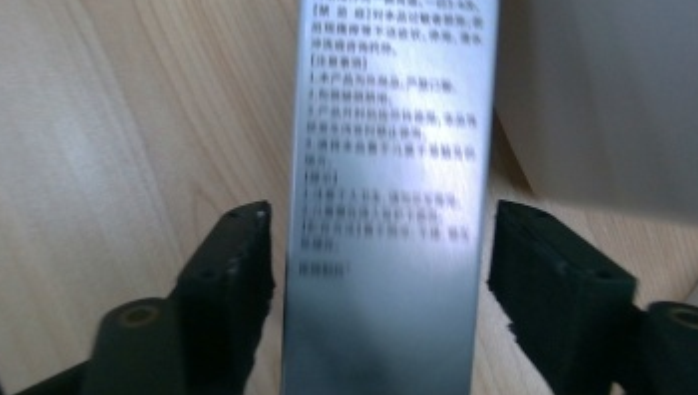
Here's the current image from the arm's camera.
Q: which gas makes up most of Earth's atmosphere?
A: nitrogen
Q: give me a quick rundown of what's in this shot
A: A long silvery box covered in rows of small, blurry dark print sits between two black gripper fingers. Below is a light wood-grain surface, and a plain greyish object with a straight edge fills the upper right.
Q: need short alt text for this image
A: Black gripper fingers on either side of a silvery box with small dark print, seen over a wood-grain surface.
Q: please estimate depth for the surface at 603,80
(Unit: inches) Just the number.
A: 4.1
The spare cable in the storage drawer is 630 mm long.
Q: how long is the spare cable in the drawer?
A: The spare cable is 630 mm long.
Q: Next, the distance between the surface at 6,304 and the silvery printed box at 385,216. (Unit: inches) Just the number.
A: 6.2
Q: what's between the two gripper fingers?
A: a silvery box with printed text
